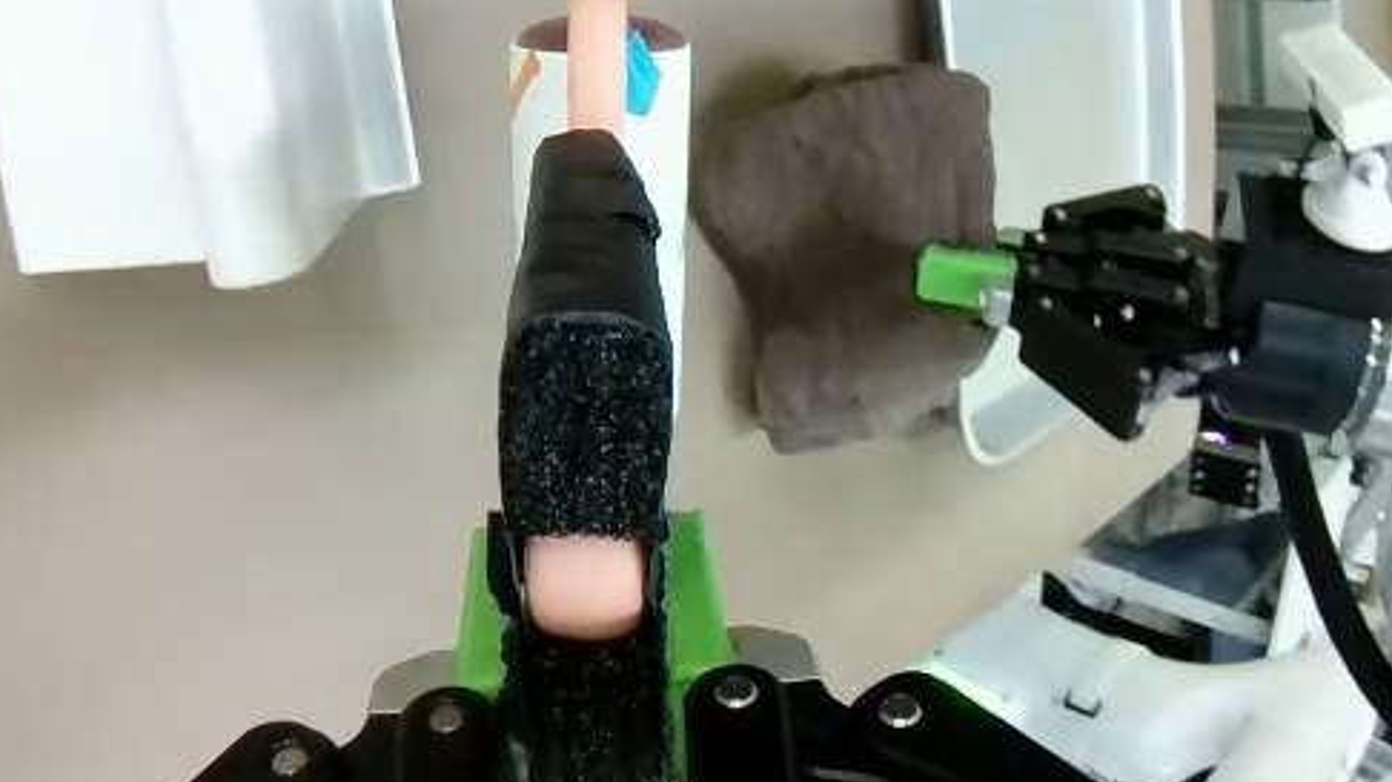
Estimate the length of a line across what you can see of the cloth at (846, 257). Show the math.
Actual span ≈ 10.9 cm
Edge pixels: (737, 280), (992, 227)
Apparent span = √((992 − 737)² + (280 − 227)²) = 260 px
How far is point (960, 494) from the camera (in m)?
0.62
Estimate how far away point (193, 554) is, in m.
0.34
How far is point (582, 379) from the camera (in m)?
0.11
